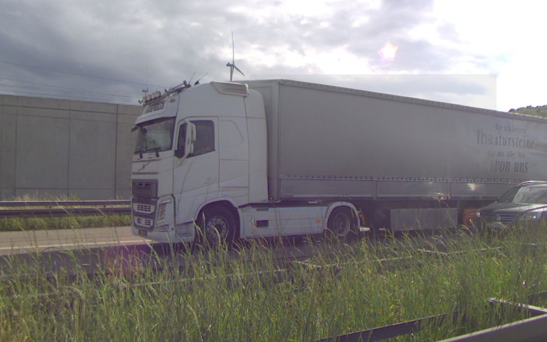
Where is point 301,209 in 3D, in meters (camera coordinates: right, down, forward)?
(0.71, 0.95, 12.29)

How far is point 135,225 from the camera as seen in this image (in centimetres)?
1628

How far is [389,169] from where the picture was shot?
14.1 m

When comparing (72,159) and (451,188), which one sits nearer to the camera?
(451,188)

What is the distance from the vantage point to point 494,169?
17.2 meters

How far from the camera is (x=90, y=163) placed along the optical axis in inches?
919

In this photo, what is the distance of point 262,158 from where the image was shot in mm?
11613

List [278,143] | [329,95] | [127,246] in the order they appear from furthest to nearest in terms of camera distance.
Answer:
1. [329,95]
2. [278,143]
3. [127,246]

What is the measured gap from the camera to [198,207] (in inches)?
484

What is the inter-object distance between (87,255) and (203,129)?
5012 millimetres

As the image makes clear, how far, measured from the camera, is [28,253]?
30.3 ft

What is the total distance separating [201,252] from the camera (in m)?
10.2

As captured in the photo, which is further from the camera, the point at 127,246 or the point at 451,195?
the point at 451,195

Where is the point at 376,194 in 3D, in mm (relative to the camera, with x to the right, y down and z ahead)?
(2898, 634, 13871)

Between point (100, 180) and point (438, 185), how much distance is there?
16100 millimetres

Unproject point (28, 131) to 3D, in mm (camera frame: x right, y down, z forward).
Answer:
(-11523, -1786, 21648)

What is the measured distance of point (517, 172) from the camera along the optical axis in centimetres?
1814

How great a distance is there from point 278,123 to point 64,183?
14.9 meters

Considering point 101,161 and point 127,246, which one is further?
point 101,161

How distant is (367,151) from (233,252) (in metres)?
5.42

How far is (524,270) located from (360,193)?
27.2 ft

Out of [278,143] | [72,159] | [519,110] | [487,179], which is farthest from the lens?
[72,159]

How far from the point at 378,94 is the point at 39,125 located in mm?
16231
